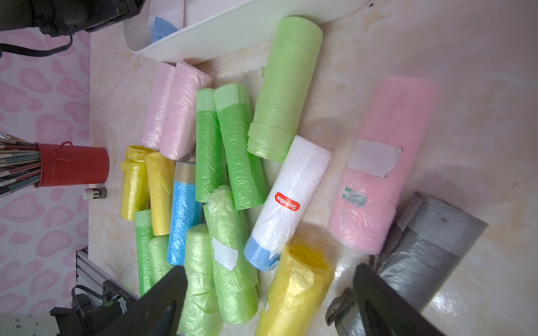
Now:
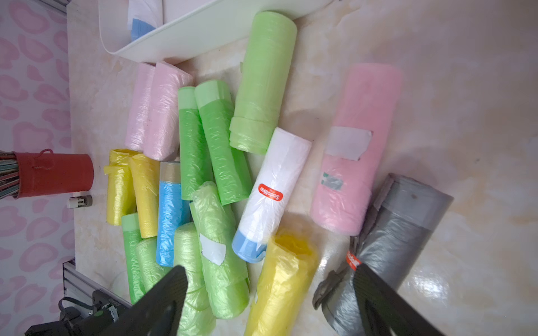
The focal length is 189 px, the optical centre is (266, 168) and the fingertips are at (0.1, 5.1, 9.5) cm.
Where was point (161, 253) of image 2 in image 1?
[172, 252]
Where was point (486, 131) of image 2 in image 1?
[527, 154]
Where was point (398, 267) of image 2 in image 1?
[422, 292]
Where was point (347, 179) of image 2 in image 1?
[371, 196]
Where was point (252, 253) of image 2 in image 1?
[265, 261]
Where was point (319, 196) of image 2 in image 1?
[339, 211]
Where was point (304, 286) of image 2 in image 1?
[318, 300]
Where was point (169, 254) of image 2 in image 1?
[180, 254]
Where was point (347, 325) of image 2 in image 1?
out of view
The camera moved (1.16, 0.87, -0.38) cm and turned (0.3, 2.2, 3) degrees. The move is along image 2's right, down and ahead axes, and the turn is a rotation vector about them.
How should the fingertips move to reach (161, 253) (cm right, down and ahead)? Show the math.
In image 1: (172, 252)
Lens distortion: small
Without the rotation = (172, 252) rotated by (-0.3, -2.2, -3) degrees = (167, 260)
Disparity in y = 260 - 253 = 7 px, too small to triangulate
Estimated depth ≈ 28.5 cm
Right of the camera ≈ -15.9 cm
Down from the camera ≈ 11.9 cm
Offset = (right, down, depth) - fingertips = (-15.9, 11.9, 28.5) - (0.1, 5.1, 9.5) = (-16.0, 6.8, 19.0) cm
Between the fingers? no
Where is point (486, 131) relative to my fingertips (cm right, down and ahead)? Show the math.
In image 1: (527, 154)
Lens distortion: small
Without the rotation = (527, 154) rotated by (-0.3, -2.2, -3) degrees = (506, 143)
Disparity in x = 506 - 486 = 20 px
Pixels from centre = 506 - 266 = 240 px
Depth = (focal length · move right - pixels from centre · move ahead) / disparity = (189 · 1.16 - 240 · (-0.38)) / 20 = (219.24 - (-91.2)) / 20 = 310.44 / 20 = 15.5 cm
Right of the camera = (x - centre x) · depth / focal length = (486 - 266) · 15.5 / 189 = 18.0 cm
Down from the camera = (y - centre y) · depth / focal length = (131 - 168) · 15.5 / 189 = -3.0 cm
Offset = (right, down, depth) - fingertips = (18.0, -3.0, 15.5) - (0.1, 5.1, 9.5) = (17.9, -8.1, 6.0) cm
Between the fingers? no
